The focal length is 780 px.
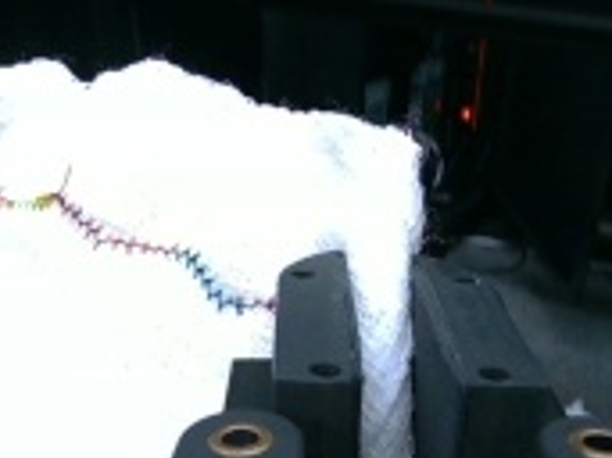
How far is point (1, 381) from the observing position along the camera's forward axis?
0.379 ft

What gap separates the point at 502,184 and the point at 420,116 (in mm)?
273

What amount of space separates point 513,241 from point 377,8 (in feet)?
3.492

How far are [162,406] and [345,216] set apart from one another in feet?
0.130

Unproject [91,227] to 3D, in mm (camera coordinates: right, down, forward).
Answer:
(-37, 0, 134)

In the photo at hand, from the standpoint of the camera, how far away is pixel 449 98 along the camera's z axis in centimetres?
186.8

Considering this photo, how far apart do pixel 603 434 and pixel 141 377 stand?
0.068 metres

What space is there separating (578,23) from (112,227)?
0.866 meters

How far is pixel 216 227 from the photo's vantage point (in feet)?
0.419

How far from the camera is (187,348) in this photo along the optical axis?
11.5 centimetres

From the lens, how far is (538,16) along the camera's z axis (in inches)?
36.42

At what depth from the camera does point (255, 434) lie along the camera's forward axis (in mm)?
69

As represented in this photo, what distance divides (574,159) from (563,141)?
2.41 inches

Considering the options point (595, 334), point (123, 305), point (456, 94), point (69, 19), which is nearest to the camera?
point (123, 305)

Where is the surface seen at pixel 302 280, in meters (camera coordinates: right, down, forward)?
(0.000, 0.007, 0.097)

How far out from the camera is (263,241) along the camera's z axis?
0.122 metres

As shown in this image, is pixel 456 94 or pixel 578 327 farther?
pixel 456 94

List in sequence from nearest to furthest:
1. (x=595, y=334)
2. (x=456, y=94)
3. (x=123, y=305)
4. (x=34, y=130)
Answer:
(x=123, y=305)
(x=34, y=130)
(x=595, y=334)
(x=456, y=94)

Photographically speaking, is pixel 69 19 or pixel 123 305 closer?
pixel 123 305

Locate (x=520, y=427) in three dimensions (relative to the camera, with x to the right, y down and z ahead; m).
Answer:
(0.021, 0.019, 0.075)

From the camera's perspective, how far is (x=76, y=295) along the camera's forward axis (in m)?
0.125

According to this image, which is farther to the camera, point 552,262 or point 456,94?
point 456,94

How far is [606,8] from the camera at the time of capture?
1362 millimetres
